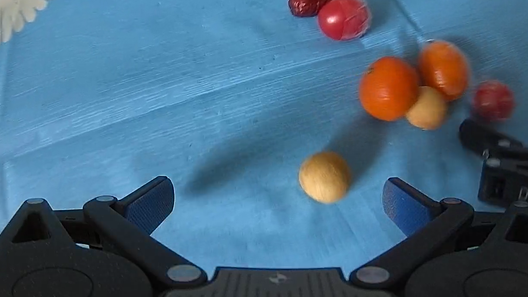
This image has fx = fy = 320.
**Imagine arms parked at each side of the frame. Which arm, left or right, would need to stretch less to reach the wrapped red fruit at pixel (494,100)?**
right

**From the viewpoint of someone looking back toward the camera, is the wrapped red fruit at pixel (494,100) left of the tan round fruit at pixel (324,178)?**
yes

